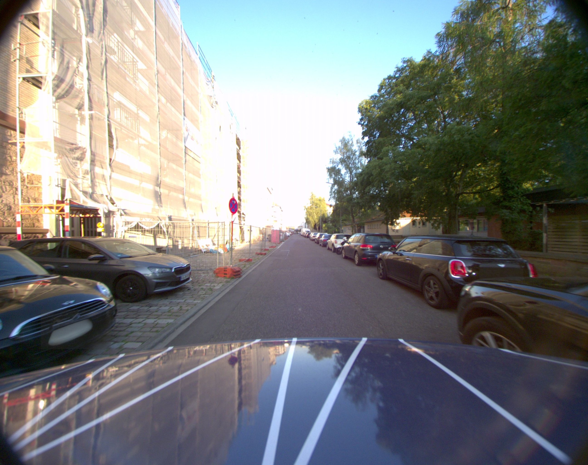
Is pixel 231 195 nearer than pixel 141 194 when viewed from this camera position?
No

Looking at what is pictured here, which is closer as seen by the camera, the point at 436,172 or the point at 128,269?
the point at 128,269

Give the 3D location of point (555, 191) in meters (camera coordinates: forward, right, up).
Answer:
(6.42, 8.09, 1.35)

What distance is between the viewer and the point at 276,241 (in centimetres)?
3108

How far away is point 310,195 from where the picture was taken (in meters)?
79.0

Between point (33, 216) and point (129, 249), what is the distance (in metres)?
3.54

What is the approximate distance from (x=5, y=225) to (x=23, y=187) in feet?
4.33

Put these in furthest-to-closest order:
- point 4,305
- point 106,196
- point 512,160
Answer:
point 106,196
point 512,160
point 4,305

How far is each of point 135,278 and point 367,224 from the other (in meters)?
42.9

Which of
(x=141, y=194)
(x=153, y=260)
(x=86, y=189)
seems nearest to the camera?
(x=153, y=260)

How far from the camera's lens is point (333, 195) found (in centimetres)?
3312

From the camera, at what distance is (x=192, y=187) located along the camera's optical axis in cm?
1797

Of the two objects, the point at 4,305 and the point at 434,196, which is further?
the point at 434,196

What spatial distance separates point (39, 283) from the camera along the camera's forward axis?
10.2 feet

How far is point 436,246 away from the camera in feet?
13.8

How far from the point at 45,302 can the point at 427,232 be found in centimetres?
3912

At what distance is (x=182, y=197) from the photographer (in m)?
13.5

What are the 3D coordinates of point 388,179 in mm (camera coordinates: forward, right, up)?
(12041, 5445, 3214)

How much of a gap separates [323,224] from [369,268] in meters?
69.1

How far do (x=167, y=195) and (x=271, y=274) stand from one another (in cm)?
1023

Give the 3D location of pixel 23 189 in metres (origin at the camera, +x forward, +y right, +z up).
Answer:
(6.88, -9.04, 1.50)

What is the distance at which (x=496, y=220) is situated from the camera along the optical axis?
1038cm

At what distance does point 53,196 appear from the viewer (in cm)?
744
